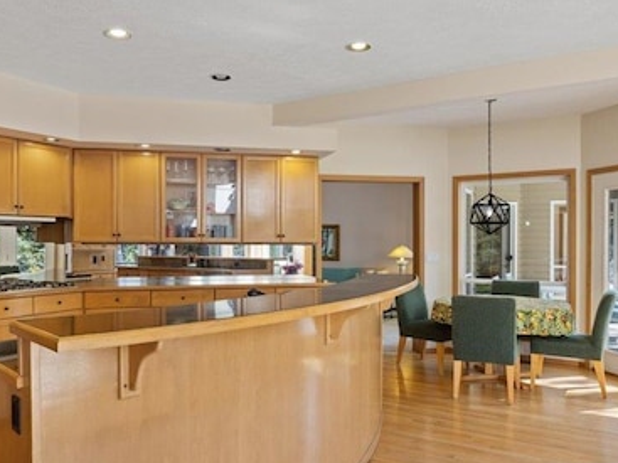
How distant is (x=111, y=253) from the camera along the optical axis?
550 cm

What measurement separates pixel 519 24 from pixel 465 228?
11.7ft

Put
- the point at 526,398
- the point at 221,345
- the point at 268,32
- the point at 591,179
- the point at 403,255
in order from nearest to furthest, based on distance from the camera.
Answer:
the point at 221,345 < the point at 268,32 < the point at 526,398 < the point at 591,179 < the point at 403,255

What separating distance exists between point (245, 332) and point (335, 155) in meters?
4.60

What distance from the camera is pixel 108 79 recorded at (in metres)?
4.65

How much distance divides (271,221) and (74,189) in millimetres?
1938

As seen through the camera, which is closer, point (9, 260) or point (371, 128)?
point (9, 260)

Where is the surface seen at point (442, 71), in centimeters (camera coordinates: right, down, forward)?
(100, -121, 447)

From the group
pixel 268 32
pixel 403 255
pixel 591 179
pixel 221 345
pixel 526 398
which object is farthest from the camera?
pixel 403 255

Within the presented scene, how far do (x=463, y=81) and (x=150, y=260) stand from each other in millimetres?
3332

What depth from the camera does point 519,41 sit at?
3.84m

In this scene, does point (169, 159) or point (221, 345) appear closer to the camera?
point (221, 345)

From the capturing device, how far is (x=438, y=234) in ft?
22.4

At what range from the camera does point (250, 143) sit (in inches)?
218

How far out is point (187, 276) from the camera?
5.68m

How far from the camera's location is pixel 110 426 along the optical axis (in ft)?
5.41

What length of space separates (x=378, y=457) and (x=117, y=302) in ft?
9.05

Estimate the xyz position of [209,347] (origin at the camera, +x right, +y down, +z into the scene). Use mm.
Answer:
(-353, 412, 1965)

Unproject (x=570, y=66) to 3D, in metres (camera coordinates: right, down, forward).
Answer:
(1.79, -1.13, 4.10)

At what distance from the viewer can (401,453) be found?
11.3 feet

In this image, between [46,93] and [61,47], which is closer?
[61,47]

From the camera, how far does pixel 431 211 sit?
6787mm

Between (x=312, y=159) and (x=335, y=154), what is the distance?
1.81 feet
